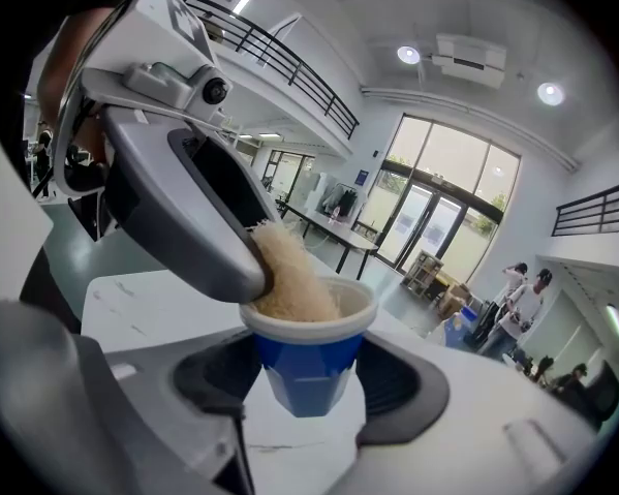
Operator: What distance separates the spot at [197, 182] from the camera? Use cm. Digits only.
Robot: 5
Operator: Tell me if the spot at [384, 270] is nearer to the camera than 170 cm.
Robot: No
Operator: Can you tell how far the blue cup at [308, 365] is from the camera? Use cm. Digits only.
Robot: 6
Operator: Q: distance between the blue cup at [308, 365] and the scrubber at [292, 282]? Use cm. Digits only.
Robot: 4
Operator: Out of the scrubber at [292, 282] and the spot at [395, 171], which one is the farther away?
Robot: spot at [395, 171]
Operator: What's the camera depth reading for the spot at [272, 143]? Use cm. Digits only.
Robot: 517
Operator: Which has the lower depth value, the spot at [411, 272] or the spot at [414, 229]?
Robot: spot at [411, 272]
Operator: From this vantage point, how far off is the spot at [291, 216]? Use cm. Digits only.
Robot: 418
